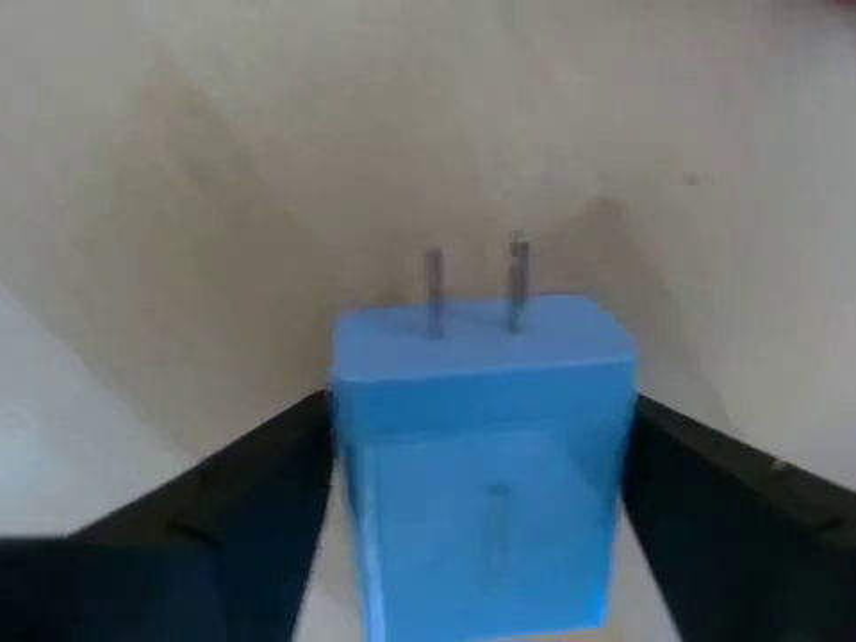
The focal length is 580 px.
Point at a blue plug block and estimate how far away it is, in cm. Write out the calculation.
Location: (484, 448)
Opposite edges: (343, 457), (629, 427)
Apparent size = sqrt((629 - 343)**2 + (457 - 427)**2) = 288 px
Physical size ~ 4.3 cm
Depth = focal length * physical size / apparent size = 580 * 4.3 / 288 = 8.7 cm
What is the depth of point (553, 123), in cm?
9.7
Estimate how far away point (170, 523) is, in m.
0.060
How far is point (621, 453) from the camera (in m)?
0.089
